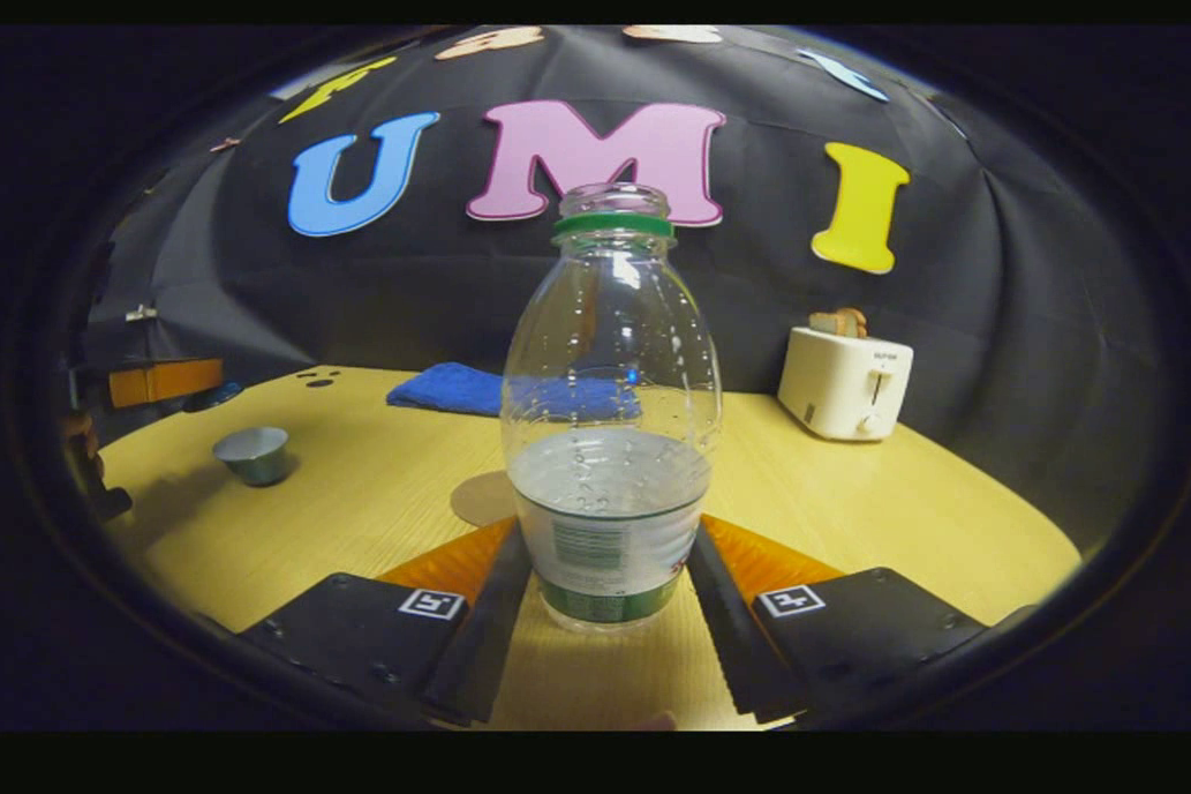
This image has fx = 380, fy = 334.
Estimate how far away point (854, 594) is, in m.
0.069
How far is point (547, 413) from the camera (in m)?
0.096
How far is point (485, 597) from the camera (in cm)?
8.8
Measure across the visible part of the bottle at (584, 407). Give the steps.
True size ≈ 6.1 cm
Opposite edges: (502, 407), (721, 407)
Size in the image = 721 - 502 = 219 px
